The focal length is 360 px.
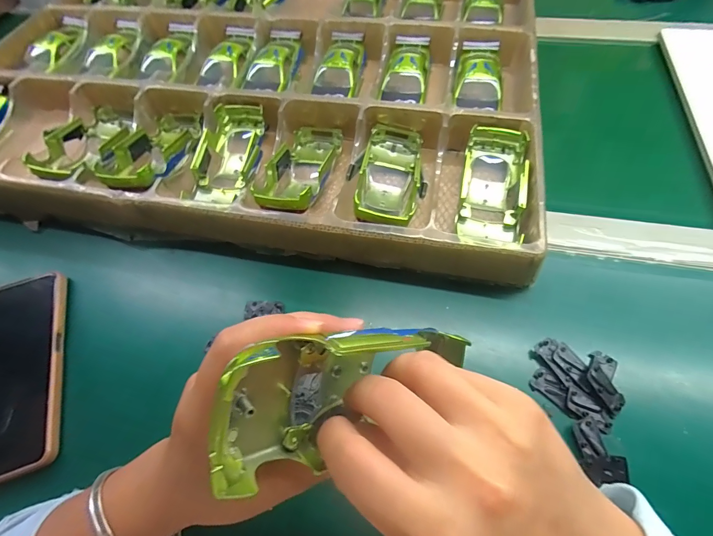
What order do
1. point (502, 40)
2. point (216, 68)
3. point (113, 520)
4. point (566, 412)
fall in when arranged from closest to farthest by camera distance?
point (113, 520), point (566, 412), point (502, 40), point (216, 68)

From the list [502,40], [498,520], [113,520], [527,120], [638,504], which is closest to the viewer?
[498,520]

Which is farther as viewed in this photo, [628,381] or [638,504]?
[628,381]

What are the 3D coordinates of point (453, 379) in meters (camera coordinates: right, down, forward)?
(0.037, 0.042, 0.134)

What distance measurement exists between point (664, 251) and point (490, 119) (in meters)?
0.190

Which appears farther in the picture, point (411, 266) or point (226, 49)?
point (226, 49)

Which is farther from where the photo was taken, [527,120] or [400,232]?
[527,120]

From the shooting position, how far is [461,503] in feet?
0.348

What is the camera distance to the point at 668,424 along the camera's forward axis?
9.81 inches

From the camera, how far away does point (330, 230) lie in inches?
11.31

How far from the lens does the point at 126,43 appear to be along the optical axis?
472mm

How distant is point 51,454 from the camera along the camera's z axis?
25.4 cm

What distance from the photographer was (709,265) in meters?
0.300

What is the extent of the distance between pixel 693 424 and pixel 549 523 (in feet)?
0.731

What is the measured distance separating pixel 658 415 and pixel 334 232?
0.269 m

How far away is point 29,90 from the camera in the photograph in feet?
1.361

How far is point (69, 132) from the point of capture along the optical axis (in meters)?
0.373

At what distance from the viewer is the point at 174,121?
409 millimetres

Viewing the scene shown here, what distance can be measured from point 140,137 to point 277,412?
355 millimetres

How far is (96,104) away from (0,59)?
16.9 cm

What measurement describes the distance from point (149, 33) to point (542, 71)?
0.529m

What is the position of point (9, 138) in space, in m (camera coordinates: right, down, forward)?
(-0.407, -0.152, 0.419)

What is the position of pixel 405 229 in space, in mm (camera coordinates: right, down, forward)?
(38, -30, 277)
